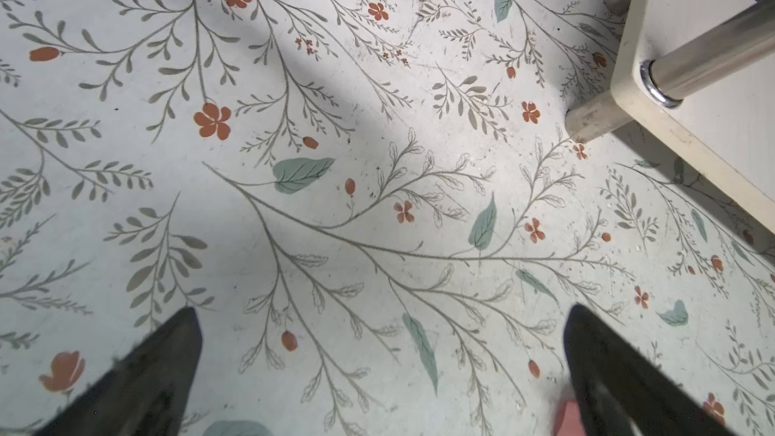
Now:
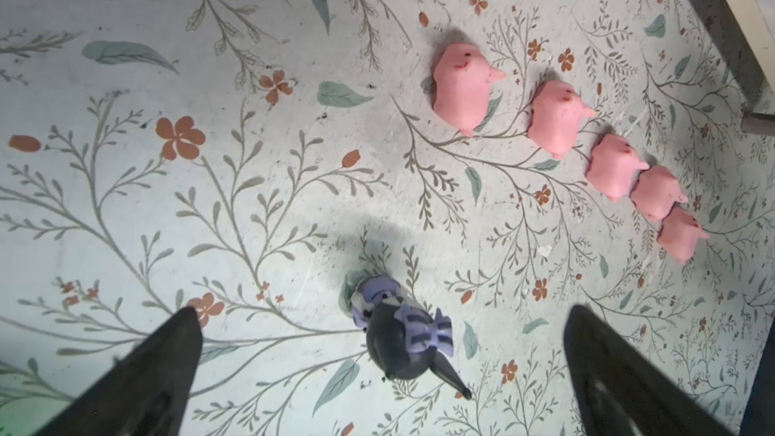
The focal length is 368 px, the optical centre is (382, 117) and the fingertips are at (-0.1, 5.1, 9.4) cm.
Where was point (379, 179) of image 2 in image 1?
out of view
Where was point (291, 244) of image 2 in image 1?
out of view
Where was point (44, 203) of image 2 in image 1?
out of view
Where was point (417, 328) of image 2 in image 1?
out of view
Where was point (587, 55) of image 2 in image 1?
[739, 402]
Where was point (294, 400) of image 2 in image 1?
out of view
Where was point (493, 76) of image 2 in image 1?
out of view
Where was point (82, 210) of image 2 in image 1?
out of view
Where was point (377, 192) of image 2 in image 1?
out of view
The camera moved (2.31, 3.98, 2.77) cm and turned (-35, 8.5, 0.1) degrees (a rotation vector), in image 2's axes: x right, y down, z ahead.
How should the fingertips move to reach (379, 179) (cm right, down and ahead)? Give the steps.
Same point in image 1: out of view, so can't triangulate
Depth by eye: about 21.0 cm
Right of the camera: about -0.1 cm
Down from the camera: about 3.3 cm
Offset = (right, down, depth) - fingertips = (-0.1, 3.3, 21.0) - (-0.1, 5.1, 9.4) = (0.0, -1.8, 11.6) cm
Between the fingers? no
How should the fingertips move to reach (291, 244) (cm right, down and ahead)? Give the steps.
Same point in image 1: out of view, so can't triangulate
Depth by eye: about 19.0 cm
Right of the camera: about -4.7 cm
Down from the camera: about 6.1 cm
Offset = (right, down, depth) - fingertips = (-4.7, 6.1, 19.0) - (-0.1, 5.1, 9.4) = (-4.6, 1.0, 9.6) cm
Between the fingers? no
